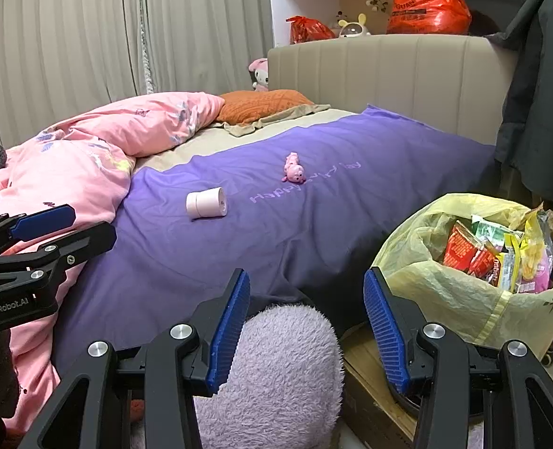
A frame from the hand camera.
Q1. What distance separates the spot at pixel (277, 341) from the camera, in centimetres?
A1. about 29.6 centimetres

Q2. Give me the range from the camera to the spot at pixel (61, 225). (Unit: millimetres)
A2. about 192 millimetres

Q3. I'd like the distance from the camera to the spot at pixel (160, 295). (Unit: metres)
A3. about 0.352 metres

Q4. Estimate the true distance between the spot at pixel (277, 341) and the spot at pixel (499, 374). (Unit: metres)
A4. about 0.258 metres

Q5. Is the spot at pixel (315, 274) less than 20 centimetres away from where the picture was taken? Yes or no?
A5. no

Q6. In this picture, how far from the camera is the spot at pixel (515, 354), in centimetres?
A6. about 5.8 centimetres

